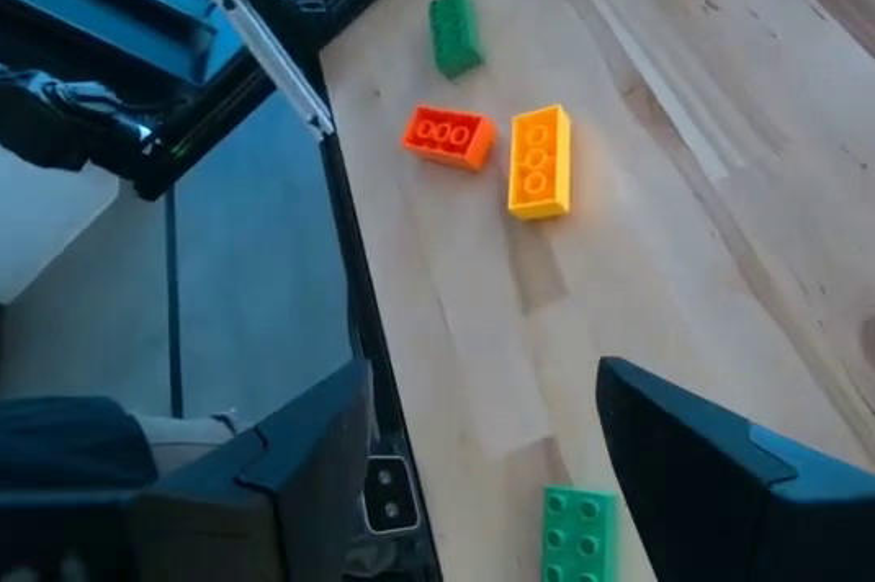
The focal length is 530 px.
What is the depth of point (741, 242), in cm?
26.9
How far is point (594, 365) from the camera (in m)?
0.292
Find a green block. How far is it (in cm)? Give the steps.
Position in the image: (453, 20)
Edges: (434, 39), (476, 31)
Size in pixels = sqrt((476 - 434)^2 + (39 - 31)^2) = 43 px
Real size ≈ 3.3 cm
Distance from the camera = focal length * real size / size in pixels = 530 * 3.3 / 43 = 40.7 cm
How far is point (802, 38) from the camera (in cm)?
28.0
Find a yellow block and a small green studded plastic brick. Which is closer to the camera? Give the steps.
Yellow block: pixel (540, 143), depth ≈ 32.9 cm
Small green studded plastic brick: pixel (578, 509), depth ≈ 25.3 cm
Compare the depths: 25.3 < 32.9
Closer: small green studded plastic brick
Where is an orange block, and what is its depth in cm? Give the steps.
Position in the image: (450, 138)
Edges: (443, 162), (454, 111)
Size in pixels = sqrt((454 - 443)^2 + (162 - 111)^2) = 52 px
Real size ≈ 3.8 cm
Distance from the camera = focal length * real size / size in pixels = 530 * 3.8 / 52 = 38.7 cm
